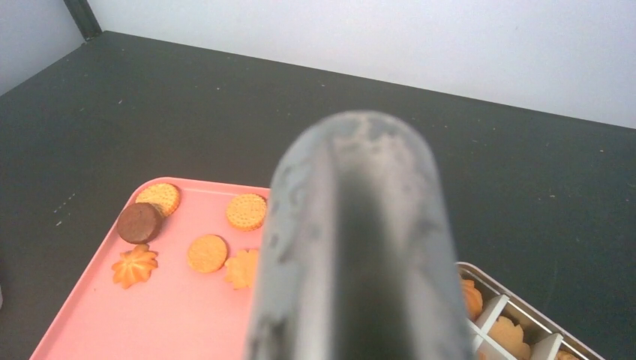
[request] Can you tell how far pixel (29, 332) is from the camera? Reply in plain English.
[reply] The depth is 29.0cm.
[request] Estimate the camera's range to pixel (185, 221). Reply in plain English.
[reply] The depth is 36.6cm.
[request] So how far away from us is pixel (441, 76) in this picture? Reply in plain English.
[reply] 55.1cm, roughly.
